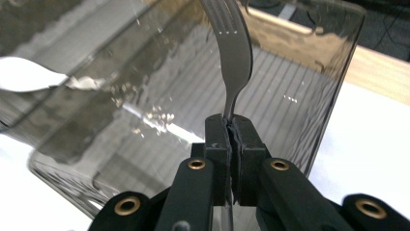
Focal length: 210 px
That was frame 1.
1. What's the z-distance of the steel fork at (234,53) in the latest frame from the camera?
Roughly 8.3 centimeters
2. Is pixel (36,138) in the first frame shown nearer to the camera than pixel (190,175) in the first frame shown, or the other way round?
Pixel (190,175) in the first frame shown
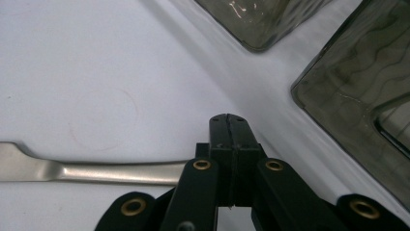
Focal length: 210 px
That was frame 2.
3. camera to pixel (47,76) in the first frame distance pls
Roughly 24.0 centimeters
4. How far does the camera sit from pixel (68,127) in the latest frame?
Roughly 12.0 centimeters
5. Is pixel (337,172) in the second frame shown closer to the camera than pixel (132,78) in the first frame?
Yep
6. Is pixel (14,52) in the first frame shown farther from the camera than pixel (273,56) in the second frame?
Yep
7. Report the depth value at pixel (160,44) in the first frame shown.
Roughly 21.1 centimeters
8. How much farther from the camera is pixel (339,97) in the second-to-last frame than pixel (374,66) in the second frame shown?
15.6 centimeters
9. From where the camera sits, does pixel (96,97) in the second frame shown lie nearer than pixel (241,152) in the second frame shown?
Nope
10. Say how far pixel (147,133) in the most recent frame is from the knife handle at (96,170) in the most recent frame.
Roughly 3.2 centimeters
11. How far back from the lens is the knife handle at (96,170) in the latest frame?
Roughly 11.0 centimeters
